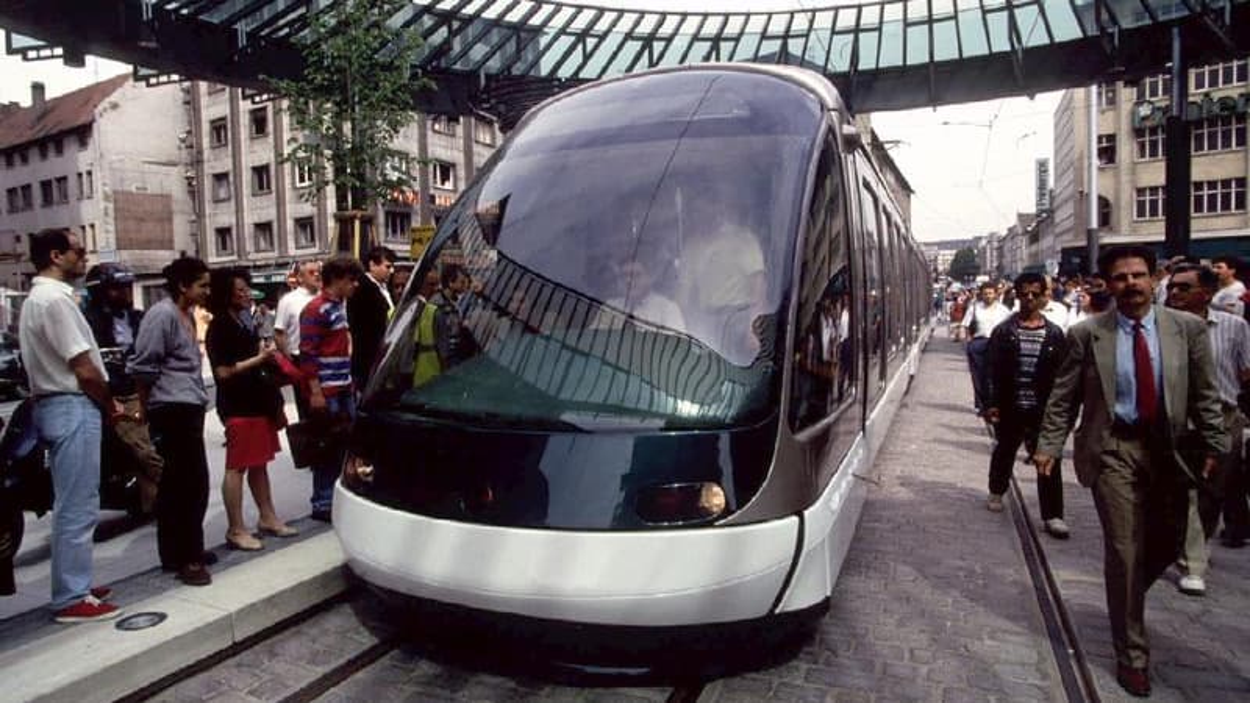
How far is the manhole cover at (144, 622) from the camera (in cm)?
389.8
